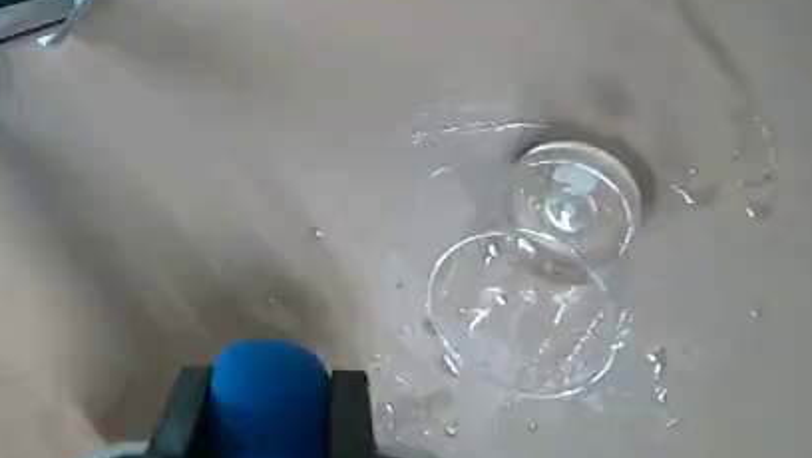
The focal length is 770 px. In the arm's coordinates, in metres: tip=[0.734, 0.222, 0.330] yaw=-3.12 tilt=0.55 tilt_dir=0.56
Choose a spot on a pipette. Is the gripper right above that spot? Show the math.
Pipette: at (267, 423)
Going straight down, the gripper lands at: (581, 35)
Offset right in the image: about 0.009 m, ignoring height (the point only appears left of the landing spot because of the viewpoint)
Offset up in the image: about 0.015 m, ignoring height (the point only appears below the landing spot because of the viewpoint)
Image right, in the arm's axes = (cos(yaw), sin(yaw)) = (cos(-3.12), sin(-3.12)) = (-1.000, -0.022)
Image up, in the arm's axes = (-sin(yaw), cos(yaw)) = (0.022, -1.000)
Move = offset right * image right + offset up * image up = 0.009 * (-1.000, -0.022) + 0.015 * (0.022, -1.000) = (-0.009, -0.015) m
Goal = tip + move = (0.734, 0.222) + (-0.009, -0.015) = (0.725, 0.207) m
Length of the move = sqrt((-0.009)^2 + (-0.015)^2) = 0.017 m
Lined up (within 0.02 m)? 0.017 < 0.02, so yes
